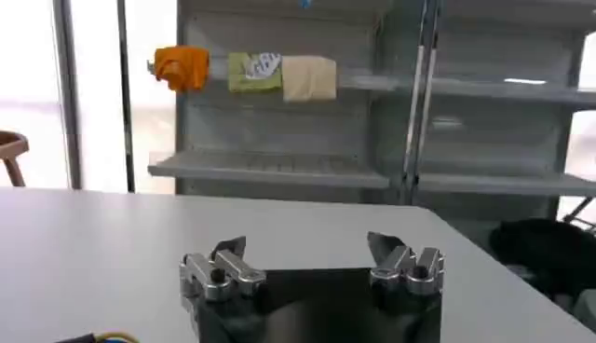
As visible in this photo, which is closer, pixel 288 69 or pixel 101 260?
pixel 101 260

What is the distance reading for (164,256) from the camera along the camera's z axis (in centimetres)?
37.4

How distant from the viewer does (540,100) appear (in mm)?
1192

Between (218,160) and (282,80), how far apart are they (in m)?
0.441

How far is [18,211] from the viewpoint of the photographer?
0.486m

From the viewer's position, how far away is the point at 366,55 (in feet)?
4.795

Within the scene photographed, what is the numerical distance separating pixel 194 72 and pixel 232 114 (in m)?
0.422

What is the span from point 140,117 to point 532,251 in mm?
1939

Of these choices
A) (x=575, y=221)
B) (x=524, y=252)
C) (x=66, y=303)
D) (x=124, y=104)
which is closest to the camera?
(x=66, y=303)

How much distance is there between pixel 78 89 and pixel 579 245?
242.7cm

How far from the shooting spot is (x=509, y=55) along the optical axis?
1434 mm

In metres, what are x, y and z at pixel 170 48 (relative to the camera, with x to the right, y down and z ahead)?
(-0.453, -0.445, 1.062)

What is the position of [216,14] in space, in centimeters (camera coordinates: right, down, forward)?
(-39.3, -75.0, 141.3)

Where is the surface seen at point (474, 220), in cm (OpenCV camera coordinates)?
(87.3, 21.6, 154.9)

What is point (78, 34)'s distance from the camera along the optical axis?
1.615 meters

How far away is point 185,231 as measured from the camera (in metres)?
0.453

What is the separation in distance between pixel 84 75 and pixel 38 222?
1568 millimetres

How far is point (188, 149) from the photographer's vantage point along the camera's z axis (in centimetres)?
148.7

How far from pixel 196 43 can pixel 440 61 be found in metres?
1.141

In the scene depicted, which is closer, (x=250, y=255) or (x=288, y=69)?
(x=250, y=255)

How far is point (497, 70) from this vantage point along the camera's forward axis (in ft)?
4.745

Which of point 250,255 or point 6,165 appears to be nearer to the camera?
point 250,255

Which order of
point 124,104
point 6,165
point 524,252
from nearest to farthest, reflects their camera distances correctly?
point 124,104 → point 524,252 → point 6,165
